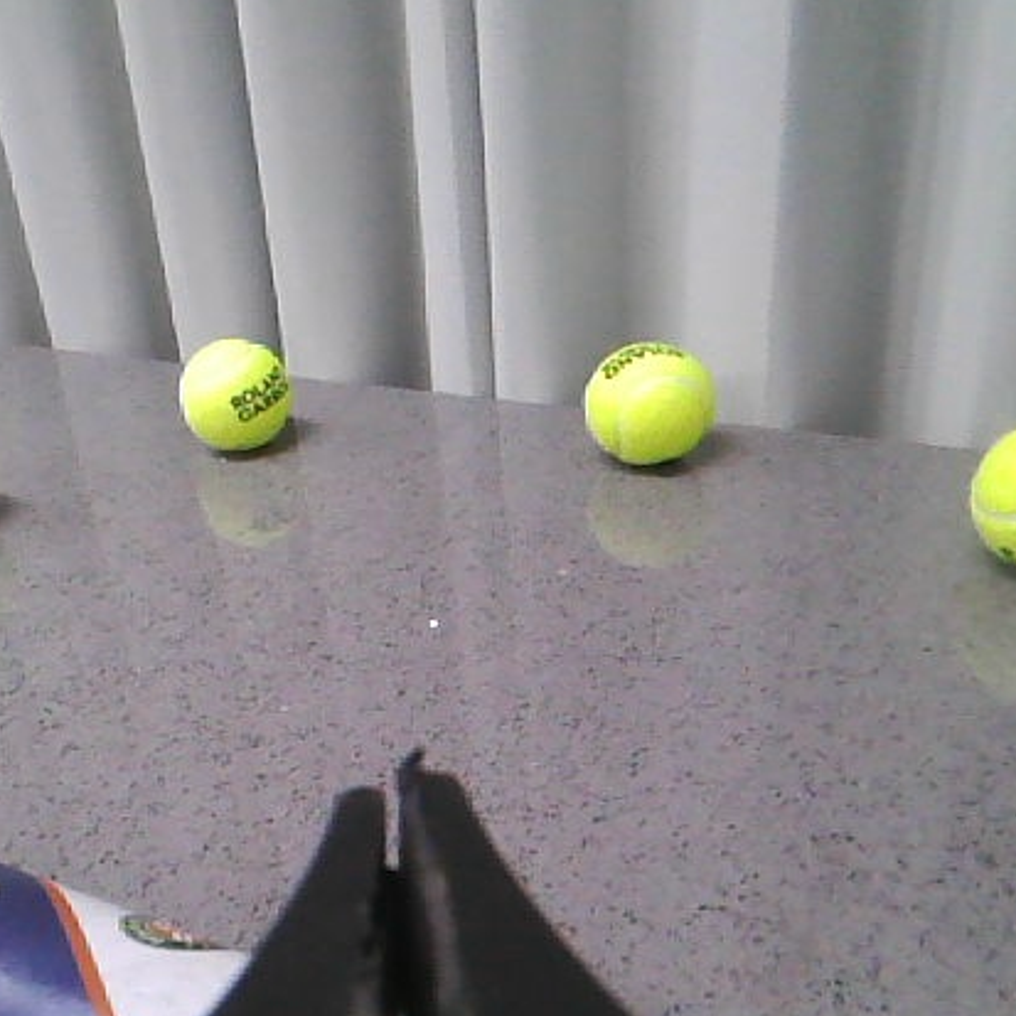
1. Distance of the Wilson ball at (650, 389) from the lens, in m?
Maybe 0.644 meters.
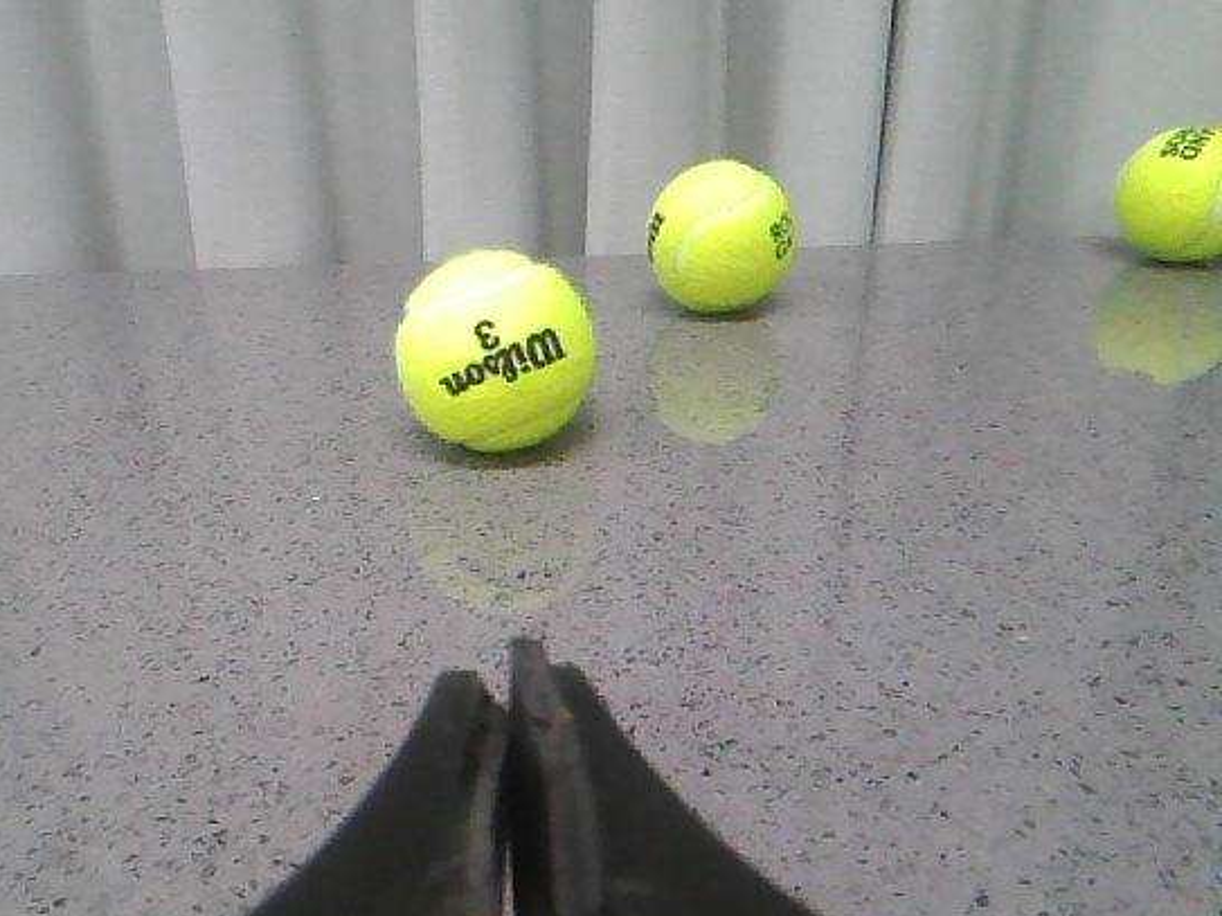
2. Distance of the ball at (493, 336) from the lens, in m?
Maybe 0.358 meters.
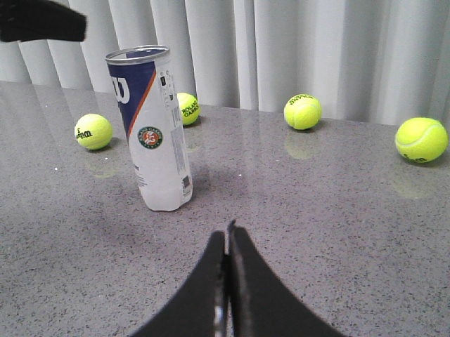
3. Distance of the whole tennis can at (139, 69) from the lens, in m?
Maybe 0.366 meters.
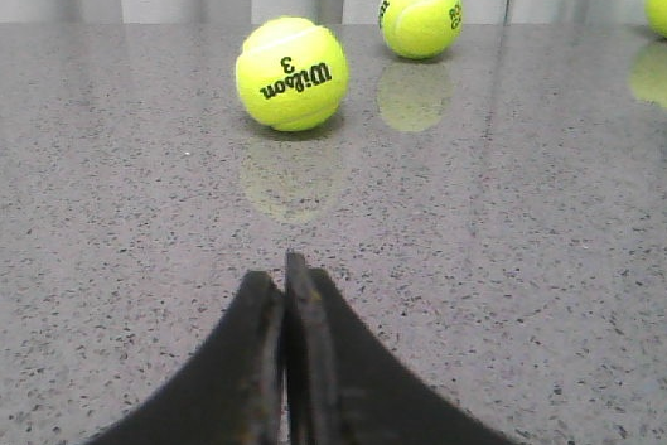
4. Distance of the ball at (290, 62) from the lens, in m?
Maybe 0.356 meters.
